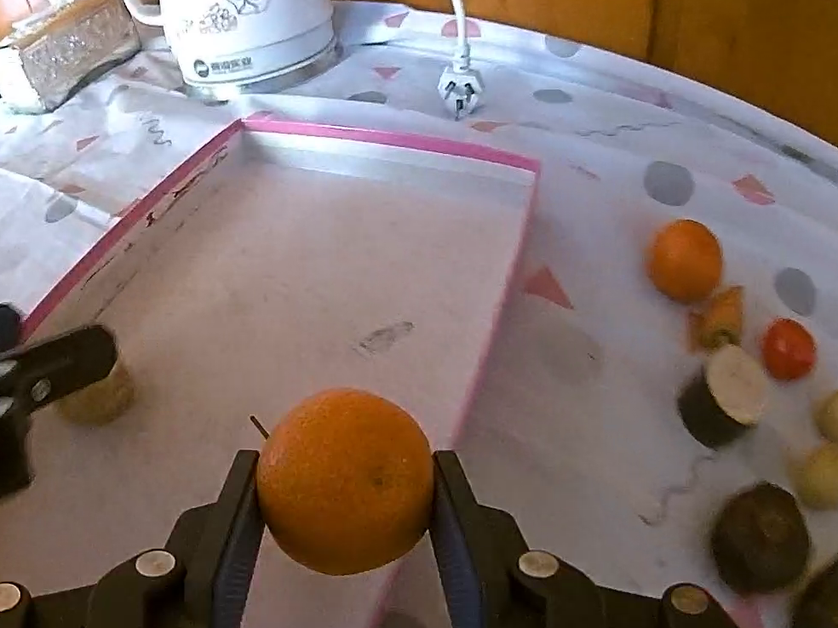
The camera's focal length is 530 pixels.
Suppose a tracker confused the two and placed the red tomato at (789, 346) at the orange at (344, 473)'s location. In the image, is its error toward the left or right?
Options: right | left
left
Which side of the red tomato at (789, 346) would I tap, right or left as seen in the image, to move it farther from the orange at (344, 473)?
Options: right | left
left
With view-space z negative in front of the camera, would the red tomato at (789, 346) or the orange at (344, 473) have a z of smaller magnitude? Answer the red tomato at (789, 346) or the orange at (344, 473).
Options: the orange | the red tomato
the orange
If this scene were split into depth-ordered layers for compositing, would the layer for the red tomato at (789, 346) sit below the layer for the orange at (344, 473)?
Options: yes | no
yes
